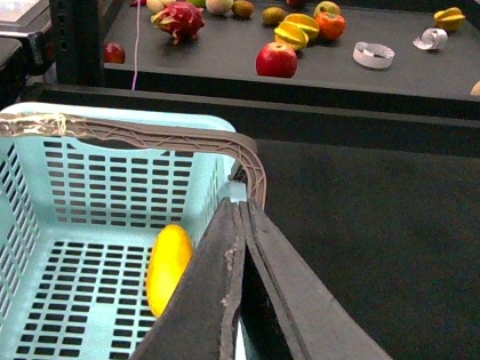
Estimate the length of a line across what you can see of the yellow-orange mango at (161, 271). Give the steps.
Physical span ~ 10.2 cm
Edges: (147, 300), (183, 229)
Span in the image = sqrt((183 - 147)**2 + (300 - 229)**2) = 80 px
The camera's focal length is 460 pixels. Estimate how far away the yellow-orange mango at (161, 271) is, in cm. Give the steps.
Distance = focal length * physical span / span in the image = 460 * 10.2 / 80 = 58.6 cm
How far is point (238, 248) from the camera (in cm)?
7.9
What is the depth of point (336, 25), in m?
1.29
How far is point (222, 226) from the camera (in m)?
0.08
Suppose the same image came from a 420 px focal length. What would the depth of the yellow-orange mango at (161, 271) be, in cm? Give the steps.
Distance = focal length * physical span / span in the image = 420 * 10.2 / 80 = 53.5 cm
